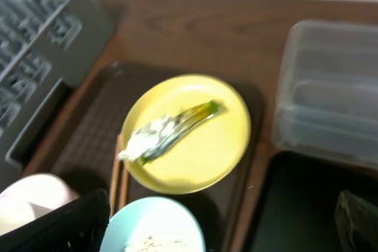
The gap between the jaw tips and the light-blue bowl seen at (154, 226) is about 0.223 m.
